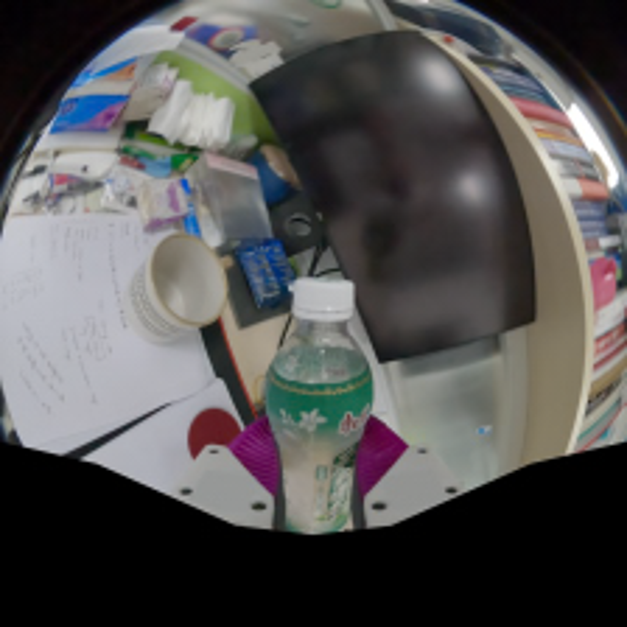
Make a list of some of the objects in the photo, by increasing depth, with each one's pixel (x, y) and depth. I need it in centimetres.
- white paper sheet: [155, 454]; 17.3 cm
- white cup: [180, 289]; 25.1 cm
- black monitor: [415, 188]; 28.8 cm
- blue snack packet: [267, 270]; 39.2 cm

